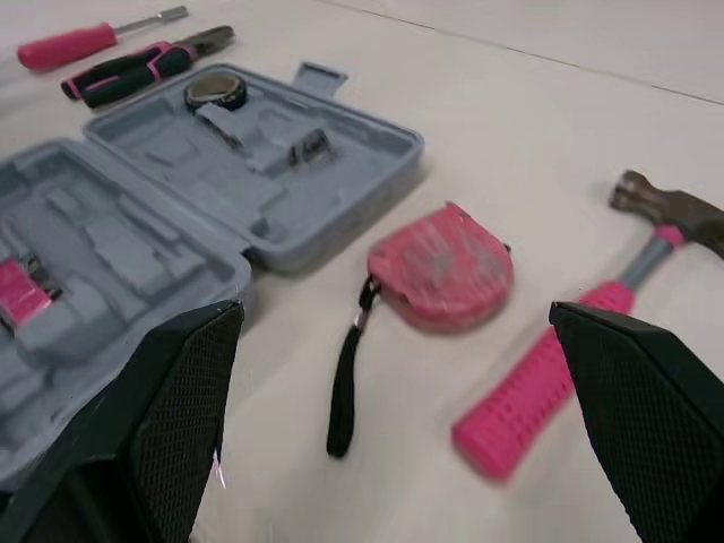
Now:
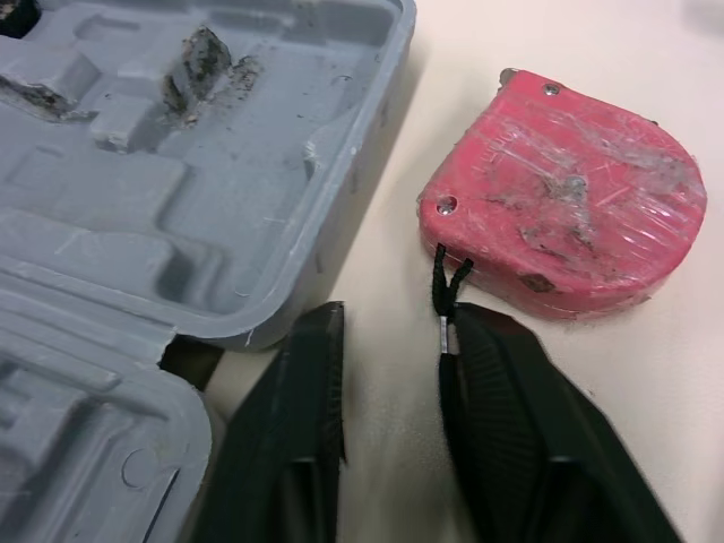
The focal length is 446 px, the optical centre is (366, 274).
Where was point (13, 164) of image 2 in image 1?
[206, 167]
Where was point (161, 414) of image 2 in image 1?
[233, 268]
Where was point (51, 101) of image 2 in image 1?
[235, 143]
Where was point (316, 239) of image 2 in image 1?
[324, 227]
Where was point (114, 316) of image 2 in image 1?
[229, 232]
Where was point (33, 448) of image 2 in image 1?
[177, 272]
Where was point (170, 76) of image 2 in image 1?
[294, 147]
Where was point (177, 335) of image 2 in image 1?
[251, 245]
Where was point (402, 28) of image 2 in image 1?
[413, 151]
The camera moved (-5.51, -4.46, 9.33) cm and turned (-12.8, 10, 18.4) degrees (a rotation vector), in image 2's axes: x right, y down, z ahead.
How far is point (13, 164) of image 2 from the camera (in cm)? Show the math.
In image 1: (206, 167)
Lens distortion: too large to triangulate
Depth by eye ≈ 13.5 cm
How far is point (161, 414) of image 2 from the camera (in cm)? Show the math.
In image 1: (233, 268)
Lens distortion: small
Corrected for the turn = (233, 268) rotated by (12.8, -10, -18.4) degrees = (129, 224)
Parallax in y = 224 − 414 = -190 px
Pixels from centre = 224 − 274 = -50 px
Depth = (focal length × move down − pixels from centre × move ahead) / parallax = (446 × (-4.46) − (-50) × 9.33) / (-190) = (-1989.16 − (-466.5)) / (-190) = -1522.66 / (-190) = 8.0 cm
